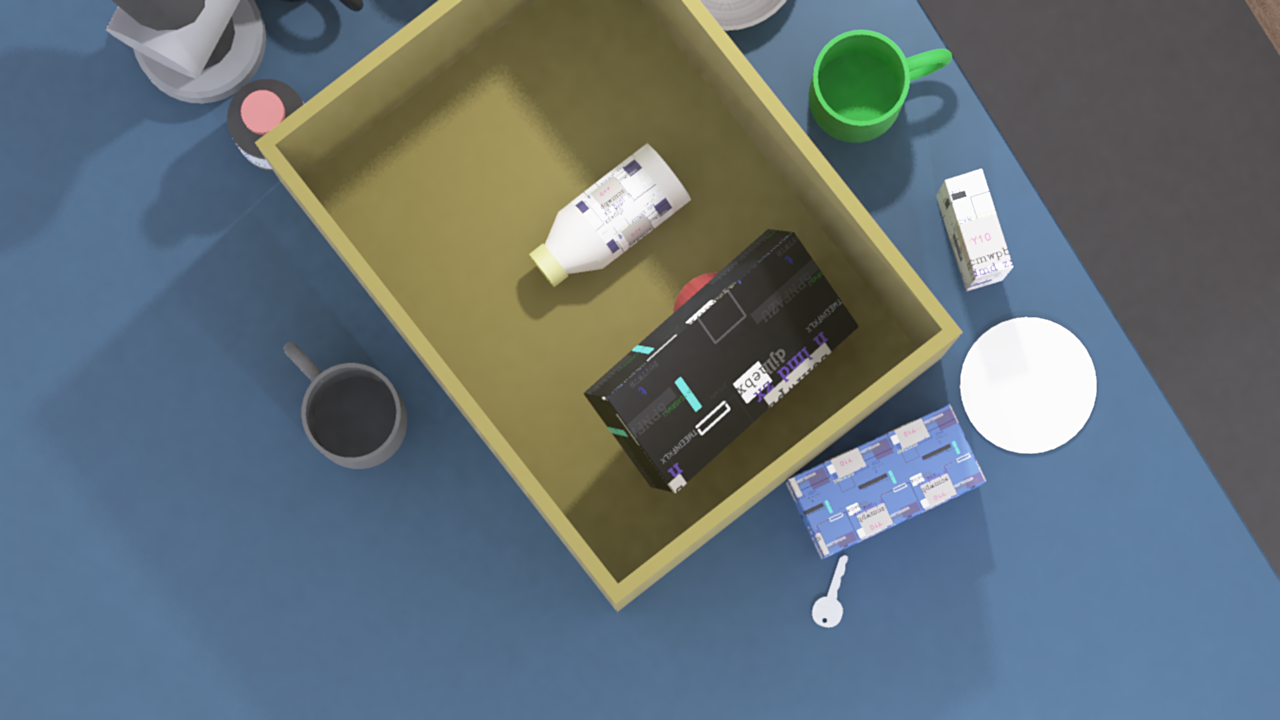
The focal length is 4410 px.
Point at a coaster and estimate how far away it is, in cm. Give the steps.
Position in the image: (1028, 385)
Opposite edges: (960, 385), (1095, 385)
Size in pixels = 1095 − 960 = 135 px
True size ≈ 9.8 cm
Depth = focal length × true size / size in pixels = 4410 × 9.8 / 135 = 320.1 cm
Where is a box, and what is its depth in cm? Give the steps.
Position in the image: (721, 360)
Opposite edges: (623, 448), (821, 272)
Size in pixels = √((821 − 623)² + (448 − 272)²) = 265 px
True size ≈ 19.1 cm
Depth = focal length × true size / size in pixels = 4410 × 19.1 / 265 = 317.9 cm
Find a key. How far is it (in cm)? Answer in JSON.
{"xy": [830, 602], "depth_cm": 320.6}
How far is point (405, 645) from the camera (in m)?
3.21
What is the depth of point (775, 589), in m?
3.21
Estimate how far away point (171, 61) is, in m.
3.06
